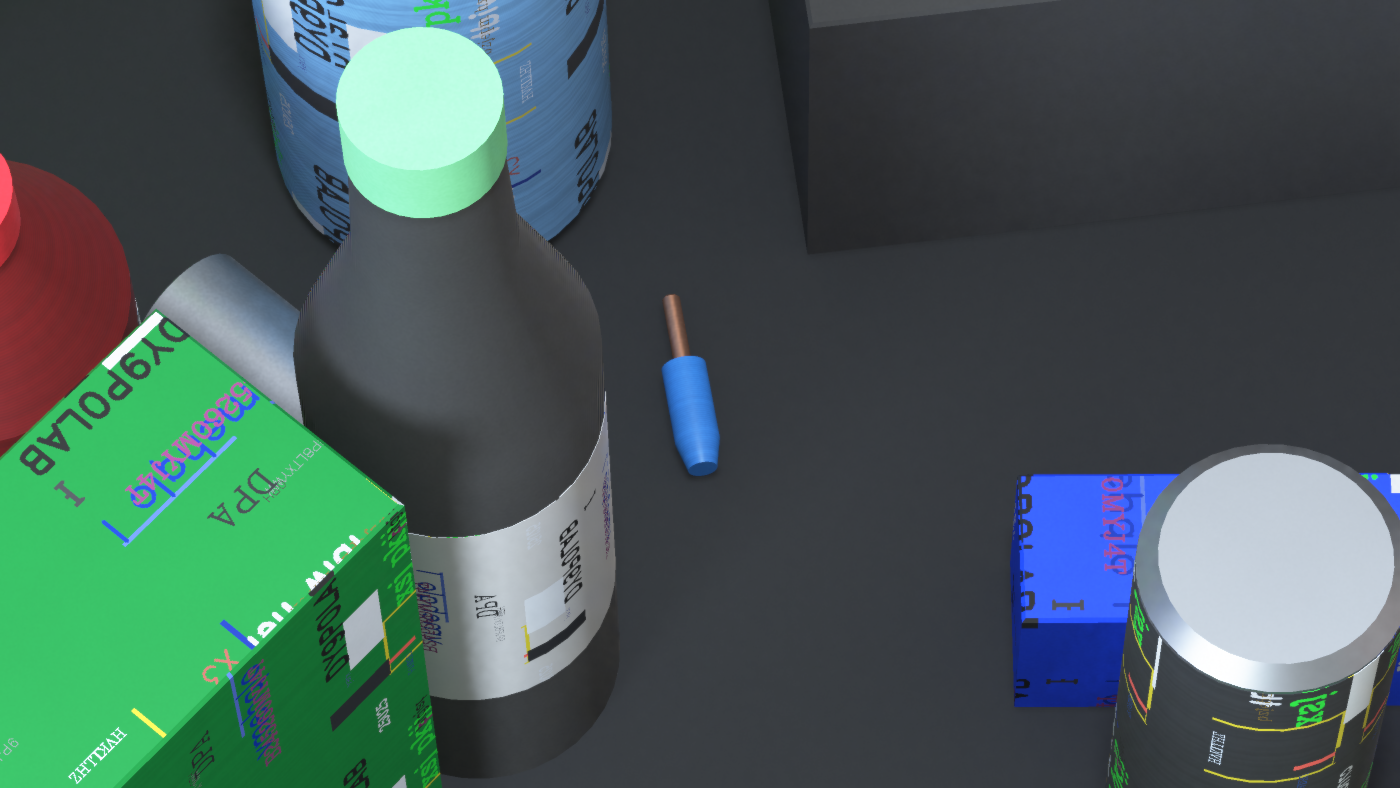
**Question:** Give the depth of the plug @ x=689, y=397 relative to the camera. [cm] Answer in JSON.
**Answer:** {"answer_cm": 120.1}

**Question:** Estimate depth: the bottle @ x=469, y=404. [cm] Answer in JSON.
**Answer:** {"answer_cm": 103.5}

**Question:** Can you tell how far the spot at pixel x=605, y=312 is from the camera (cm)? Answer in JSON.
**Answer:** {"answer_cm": 122.3}

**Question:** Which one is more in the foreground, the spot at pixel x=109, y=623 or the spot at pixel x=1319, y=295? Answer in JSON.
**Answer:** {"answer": "spot at pixel x=109, y=623"}

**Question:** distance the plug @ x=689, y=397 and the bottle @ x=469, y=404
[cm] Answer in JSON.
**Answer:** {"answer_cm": 17.1}

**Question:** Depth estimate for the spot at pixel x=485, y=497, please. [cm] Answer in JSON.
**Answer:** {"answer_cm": 105.5}

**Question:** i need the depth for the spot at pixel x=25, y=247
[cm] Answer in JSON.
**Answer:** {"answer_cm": 109.0}

